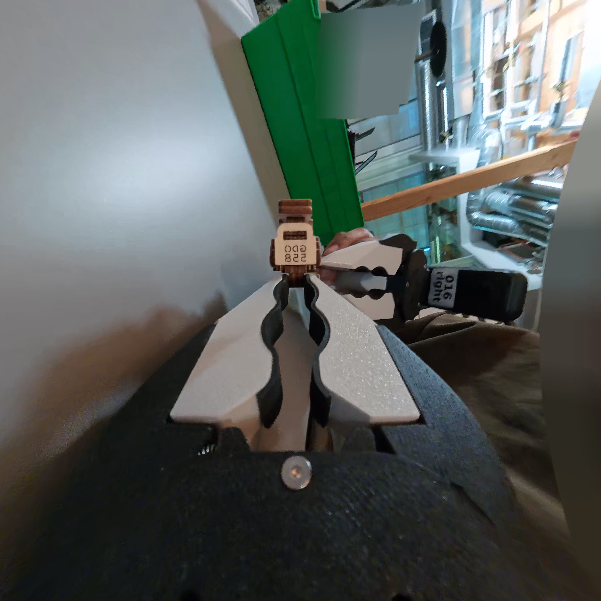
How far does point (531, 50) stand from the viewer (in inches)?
121.74

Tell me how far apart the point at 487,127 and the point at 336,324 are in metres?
4.980

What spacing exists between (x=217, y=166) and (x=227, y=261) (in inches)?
2.91

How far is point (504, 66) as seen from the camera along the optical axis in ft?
10.539

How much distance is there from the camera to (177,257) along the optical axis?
0.408 feet

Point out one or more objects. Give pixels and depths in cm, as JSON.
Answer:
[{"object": "white wall", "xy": [114, 146], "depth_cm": 10.2}, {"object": "green bin", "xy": [299, 114], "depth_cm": 34.0}]

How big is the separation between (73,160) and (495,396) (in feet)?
1.297

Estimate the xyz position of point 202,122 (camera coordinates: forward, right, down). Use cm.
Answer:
(17.7, -6.9, -12.5)

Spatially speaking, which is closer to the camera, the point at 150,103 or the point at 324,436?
the point at 150,103

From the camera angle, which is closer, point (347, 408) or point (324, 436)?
point (347, 408)

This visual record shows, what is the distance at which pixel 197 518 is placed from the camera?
0.044m

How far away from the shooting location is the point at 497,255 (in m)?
3.537

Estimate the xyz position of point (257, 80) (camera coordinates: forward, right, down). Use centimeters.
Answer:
(33.1, -5.6, -28.8)

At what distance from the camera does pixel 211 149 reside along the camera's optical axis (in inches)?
7.13

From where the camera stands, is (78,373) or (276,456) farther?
(78,373)

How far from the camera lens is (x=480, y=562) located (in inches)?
1.57

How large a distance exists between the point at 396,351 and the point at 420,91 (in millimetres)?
6689

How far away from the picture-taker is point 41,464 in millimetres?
62
